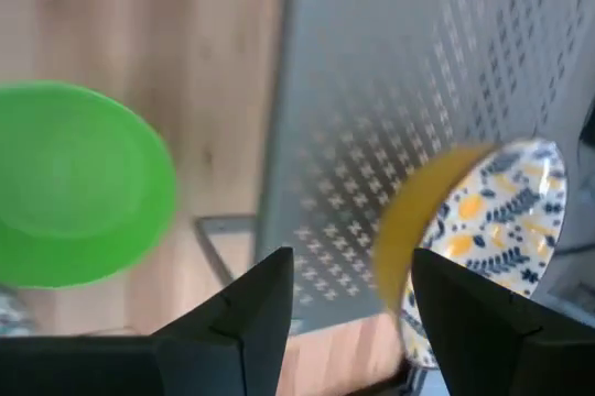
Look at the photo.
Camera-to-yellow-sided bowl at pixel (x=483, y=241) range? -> 21.5 cm.
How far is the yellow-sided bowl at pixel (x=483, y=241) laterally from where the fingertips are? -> Right by 9.0 cm.
